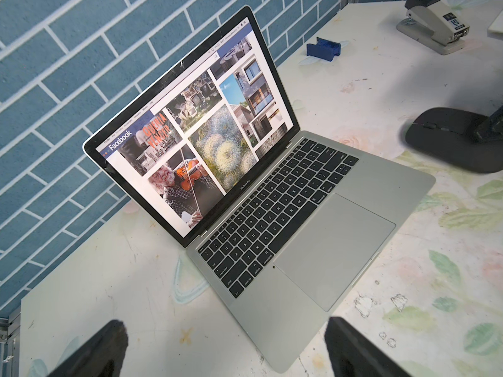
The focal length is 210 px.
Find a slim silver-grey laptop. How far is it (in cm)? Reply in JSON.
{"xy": [284, 208], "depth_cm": 33.9}
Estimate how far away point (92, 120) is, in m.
0.395
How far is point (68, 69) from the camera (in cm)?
34.3
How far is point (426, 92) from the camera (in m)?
0.362
